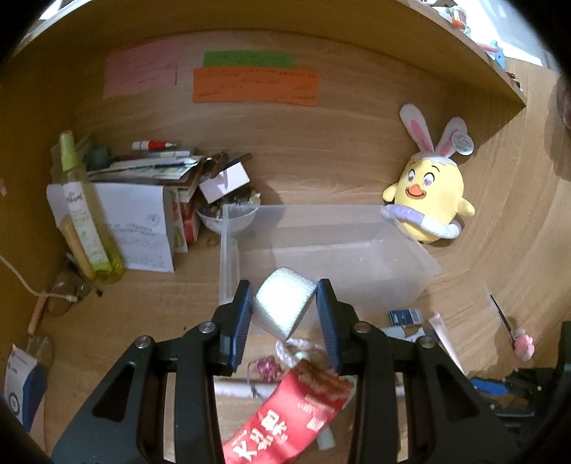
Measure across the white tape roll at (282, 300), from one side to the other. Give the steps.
Physical span ≈ 2.7 cm
Edges: (259, 289), (303, 315)
Apparent span = √((303 - 259)² + (315 - 289)²) = 51 px
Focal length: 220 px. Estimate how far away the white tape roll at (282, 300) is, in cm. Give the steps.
Distance = focal length · physical span / apparent span = 220 · 2.7 / 51 = 11.6 cm
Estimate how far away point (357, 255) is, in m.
0.354
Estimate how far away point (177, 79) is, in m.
0.262
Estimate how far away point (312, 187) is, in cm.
43.0
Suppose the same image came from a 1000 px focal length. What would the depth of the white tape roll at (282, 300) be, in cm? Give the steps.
Distance = focal length · physical span / apparent span = 1000 · 2.7 / 51 = 52.9 cm
